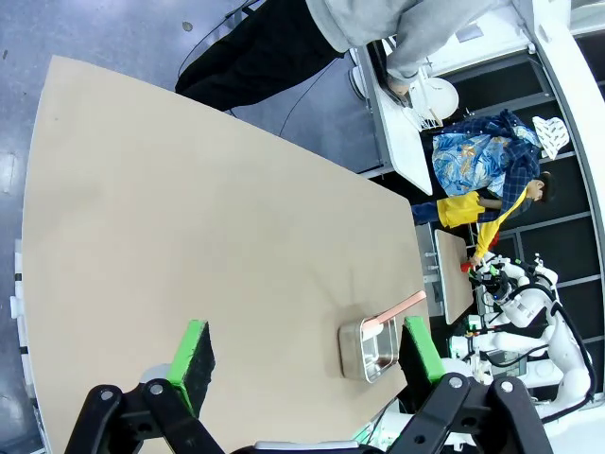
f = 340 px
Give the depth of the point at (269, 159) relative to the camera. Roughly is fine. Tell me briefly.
It's about 23in away.
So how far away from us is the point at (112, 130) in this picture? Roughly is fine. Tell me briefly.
It's about 13in away.
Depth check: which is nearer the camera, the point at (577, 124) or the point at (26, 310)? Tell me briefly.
I'd say the point at (26, 310).
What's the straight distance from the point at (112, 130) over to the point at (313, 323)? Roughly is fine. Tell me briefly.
About 17in.
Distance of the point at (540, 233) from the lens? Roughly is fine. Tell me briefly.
I'd estimate 129in.
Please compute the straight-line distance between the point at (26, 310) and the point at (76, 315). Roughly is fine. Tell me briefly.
Roughly 2in in a straight line.
